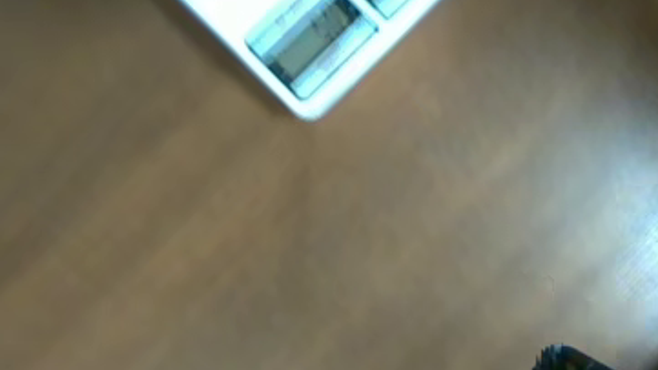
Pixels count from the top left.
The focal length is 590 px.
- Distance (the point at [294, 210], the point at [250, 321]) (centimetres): 7.4
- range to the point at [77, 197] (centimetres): 36.7
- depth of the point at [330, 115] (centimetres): 38.0
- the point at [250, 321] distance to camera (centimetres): 36.7
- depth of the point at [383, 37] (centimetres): 37.1
